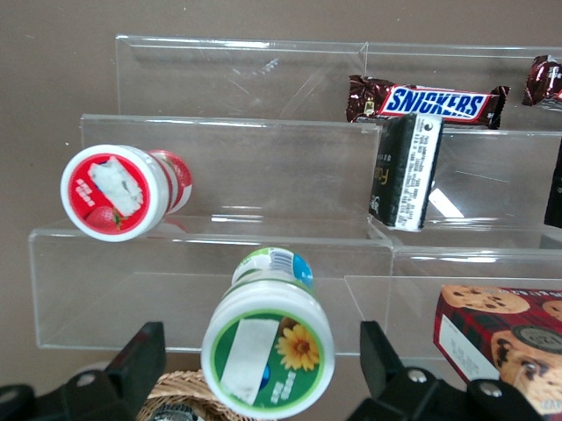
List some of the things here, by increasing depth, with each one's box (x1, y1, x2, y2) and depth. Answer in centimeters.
- green white gum bottle: [201, 247, 335, 419], 13.3 cm
- red cookie box: [434, 285, 562, 421], 16.0 cm
- red white gum bottle: [61, 145, 191, 242], 18.5 cm
- Snickers candy bar: [522, 55, 562, 110], 30.4 cm
- Snickers candy bar: [347, 75, 509, 129], 30.5 cm
- wicker basket: [137, 370, 256, 421], 34.0 cm

